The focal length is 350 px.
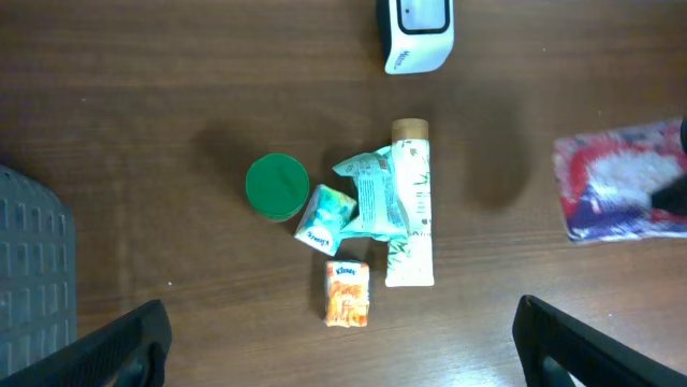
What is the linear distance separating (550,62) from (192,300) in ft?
2.081

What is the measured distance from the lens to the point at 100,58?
1.399 feet

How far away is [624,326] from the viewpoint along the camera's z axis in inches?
20.22

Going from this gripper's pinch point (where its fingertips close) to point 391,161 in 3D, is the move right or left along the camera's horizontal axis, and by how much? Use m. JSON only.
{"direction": "right", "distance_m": 0.059}

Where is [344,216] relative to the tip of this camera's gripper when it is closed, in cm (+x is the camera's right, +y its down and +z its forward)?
(0.0, -0.7, 32.8)

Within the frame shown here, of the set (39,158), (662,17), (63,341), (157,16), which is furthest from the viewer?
(662,17)

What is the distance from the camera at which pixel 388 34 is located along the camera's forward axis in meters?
0.457

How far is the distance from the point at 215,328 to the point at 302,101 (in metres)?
0.303

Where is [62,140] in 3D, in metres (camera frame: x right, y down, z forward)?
(-0.331, -0.063, 0.404)

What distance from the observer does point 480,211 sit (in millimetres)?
496

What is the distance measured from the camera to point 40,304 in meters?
0.299

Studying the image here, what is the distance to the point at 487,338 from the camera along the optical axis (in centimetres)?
46.9

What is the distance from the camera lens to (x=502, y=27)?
21.87 inches

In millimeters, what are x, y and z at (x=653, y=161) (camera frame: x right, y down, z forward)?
(329, -35, 369)

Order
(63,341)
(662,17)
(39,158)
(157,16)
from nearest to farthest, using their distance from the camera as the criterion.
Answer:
(63,341) → (39,158) → (157,16) → (662,17)

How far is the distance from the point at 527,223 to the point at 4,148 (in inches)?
26.36

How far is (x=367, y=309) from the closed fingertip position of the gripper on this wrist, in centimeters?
34.8

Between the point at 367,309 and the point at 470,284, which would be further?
the point at 470,284

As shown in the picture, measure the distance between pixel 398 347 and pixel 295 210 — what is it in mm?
230

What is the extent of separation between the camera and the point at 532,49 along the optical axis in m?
0.561

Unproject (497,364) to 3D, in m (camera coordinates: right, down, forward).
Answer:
(0.205, 0.229, 0.466)

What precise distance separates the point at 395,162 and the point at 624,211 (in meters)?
0.252

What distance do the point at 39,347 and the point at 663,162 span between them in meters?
0.620

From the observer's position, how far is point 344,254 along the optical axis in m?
0.449

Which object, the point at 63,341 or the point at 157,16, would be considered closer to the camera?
the point at 63,341

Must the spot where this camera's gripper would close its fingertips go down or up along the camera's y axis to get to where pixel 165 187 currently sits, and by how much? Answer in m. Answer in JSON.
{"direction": "up", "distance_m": 0.042}

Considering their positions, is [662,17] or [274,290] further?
[662,17]
